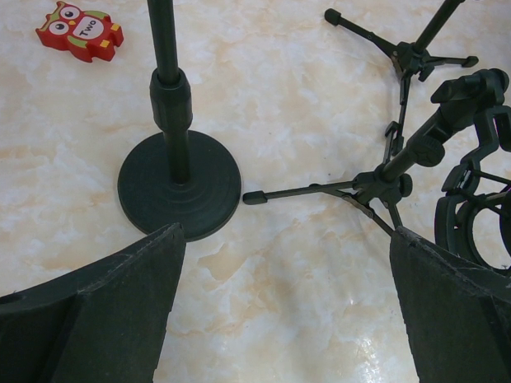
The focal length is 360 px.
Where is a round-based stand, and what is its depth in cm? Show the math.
Position in the image: (196, 203)
Edges: (121, 173), (240, 195)
Apparent span = √((240 − 121)² + (195 − 173)²) = 121 px
True span ≈ 10.7 cm
Distance from the camera = focal length × true span ÷ apparent span = 360 × 10.7 ÷ 121 = 31.8 cm
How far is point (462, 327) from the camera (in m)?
0.087
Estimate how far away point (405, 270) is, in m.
0.129
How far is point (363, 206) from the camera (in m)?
0.347
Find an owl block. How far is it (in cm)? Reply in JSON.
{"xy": [80, 32], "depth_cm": 35.8}
